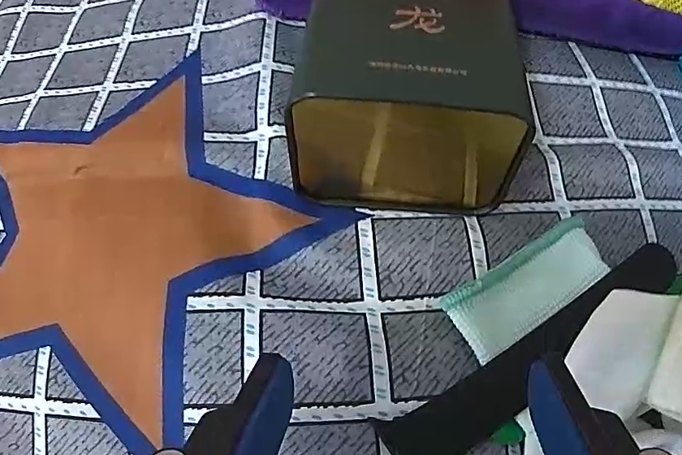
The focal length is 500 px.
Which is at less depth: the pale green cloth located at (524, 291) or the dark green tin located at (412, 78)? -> dark green tin
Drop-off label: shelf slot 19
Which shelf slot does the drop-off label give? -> The label gives shelf slot 19.
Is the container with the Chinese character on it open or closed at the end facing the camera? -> It is open, so you can see inside it.
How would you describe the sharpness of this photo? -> Slightly soft and grainy
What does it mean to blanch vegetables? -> Boil briefly, then cool in ice water
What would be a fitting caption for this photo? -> A gripper reaches over a checked fabric with a star design, an open tin and some cloths.
